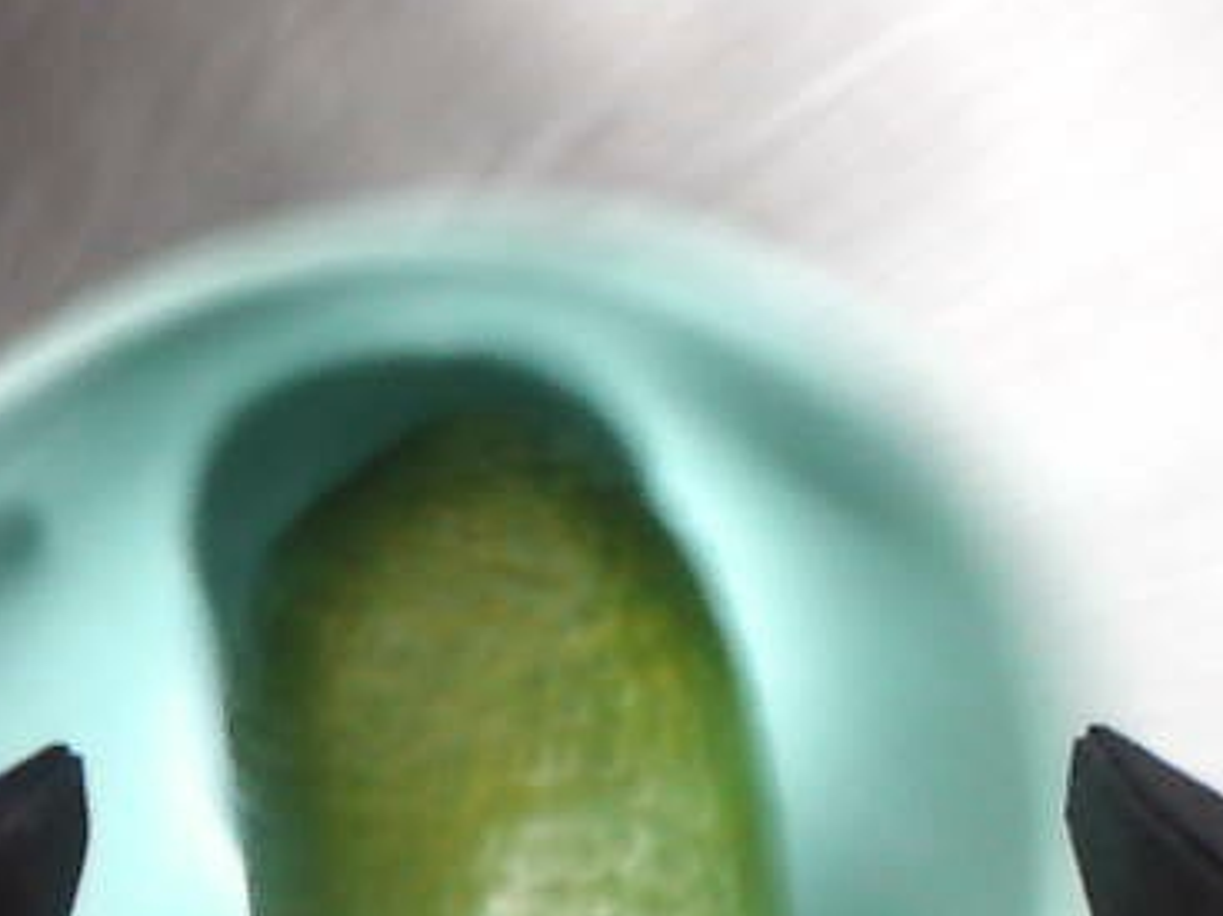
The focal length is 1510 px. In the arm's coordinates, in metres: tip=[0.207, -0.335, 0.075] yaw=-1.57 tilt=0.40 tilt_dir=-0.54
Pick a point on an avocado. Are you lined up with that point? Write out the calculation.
Avocado: pixel (511, 831)
Going straight down, the gripper lands at: (549, 723)
Error right in the image: about -0.004 m
Error up in the image: about -0.010 m
Image right, in the arm's axes = (cos(yaw), sin(yaw)) = (cos(-1.57), sin(-1.57)) = (0.001, -1.000)
Image up, in the arm's axes = (-sin(yaw), cos(yaw)) = (1.000, 0.001)
Move = error right * image right + error up * image up = -0.004 * (0.001, -1.000) + (-0.010) * (1.000, 0.001) = (-0.010, 0.004) m
New position = tip + move = (0.207, -0.335) + (-0.010, 0.004) = (0.197, -0.331) m
Distance to move = sqrt((-0.010)^2 + 0.004^2) = 0.011 m
Lined up (within 0.02 m)? 0.011 < 0.02, so yes
